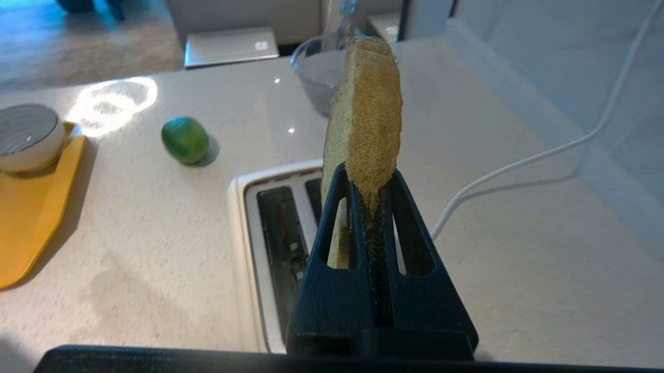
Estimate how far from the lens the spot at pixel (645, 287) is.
roughly 404 millimetres
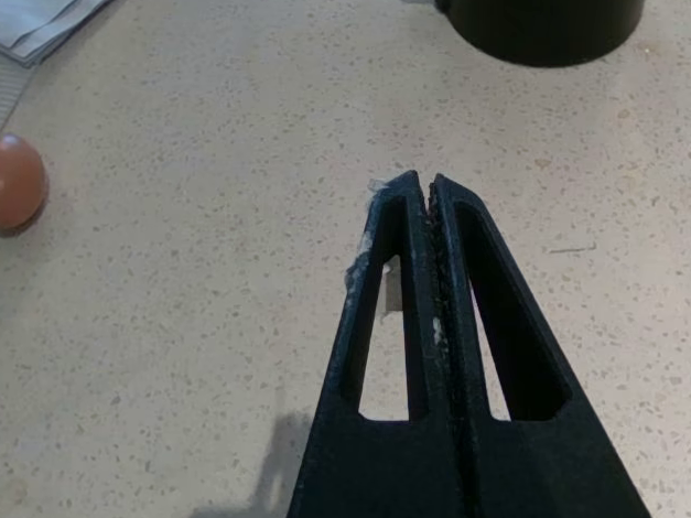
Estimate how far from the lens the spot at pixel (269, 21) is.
roughly 487 millimetres
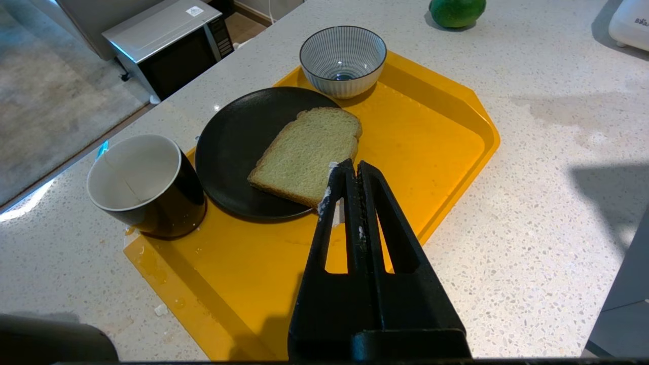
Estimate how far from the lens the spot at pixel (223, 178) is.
roughly 389 millimetres
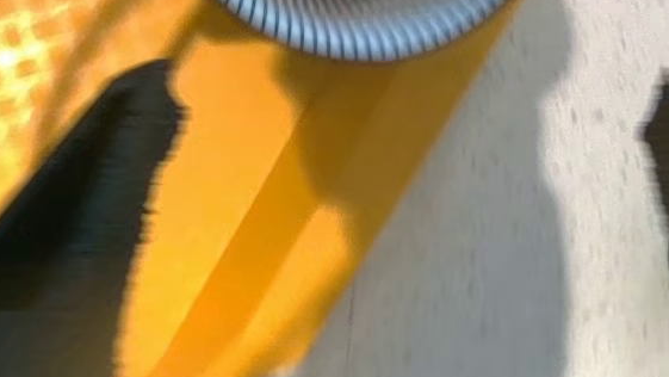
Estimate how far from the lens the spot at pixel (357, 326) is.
roughly 315 millimetres
